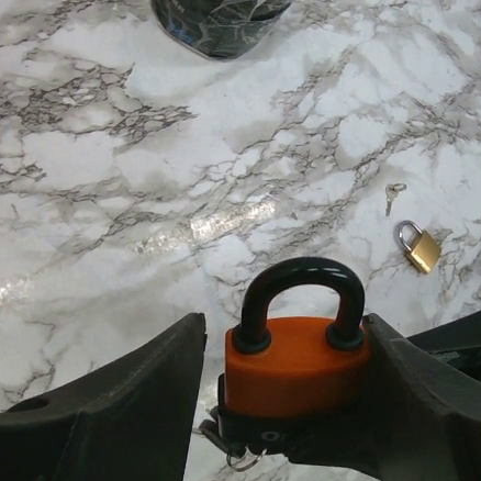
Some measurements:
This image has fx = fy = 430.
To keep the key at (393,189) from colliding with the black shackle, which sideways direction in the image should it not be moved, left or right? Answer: left
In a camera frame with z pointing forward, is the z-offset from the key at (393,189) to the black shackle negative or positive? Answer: negative
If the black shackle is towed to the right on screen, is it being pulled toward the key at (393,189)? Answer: yes
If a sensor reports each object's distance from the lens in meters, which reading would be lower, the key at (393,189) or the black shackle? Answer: the black shackle
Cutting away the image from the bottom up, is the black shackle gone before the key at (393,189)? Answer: yes
